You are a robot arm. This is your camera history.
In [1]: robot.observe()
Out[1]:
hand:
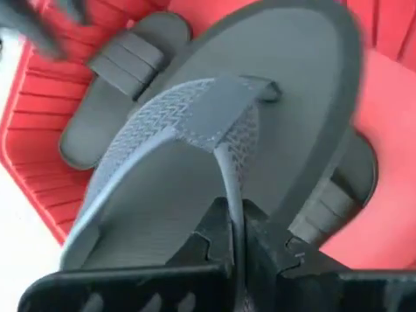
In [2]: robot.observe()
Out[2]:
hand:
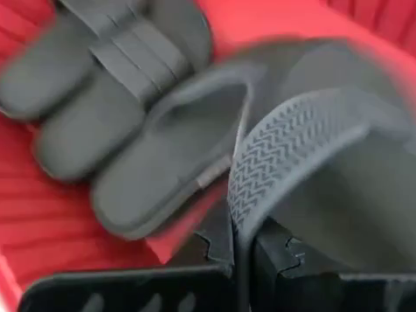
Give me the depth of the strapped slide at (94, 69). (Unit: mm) Roughly 336 mm.
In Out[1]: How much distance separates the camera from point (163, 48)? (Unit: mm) Depth: 391 mm.
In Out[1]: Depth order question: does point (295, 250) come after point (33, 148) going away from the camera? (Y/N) N
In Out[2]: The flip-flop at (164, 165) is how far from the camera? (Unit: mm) Estimated at 295 mm.
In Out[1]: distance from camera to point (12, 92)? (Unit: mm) Roughly 384 mm from the viewpoint.
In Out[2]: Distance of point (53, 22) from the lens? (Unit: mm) 361 mm, roughly.
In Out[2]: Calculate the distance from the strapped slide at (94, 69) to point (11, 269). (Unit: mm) Estimated: 225 mm.
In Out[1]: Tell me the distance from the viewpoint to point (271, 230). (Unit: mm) Looks like 77 mm.
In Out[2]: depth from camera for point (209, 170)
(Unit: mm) 282 mm, roughly.
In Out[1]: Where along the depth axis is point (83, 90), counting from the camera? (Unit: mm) I'd say 438 mm.
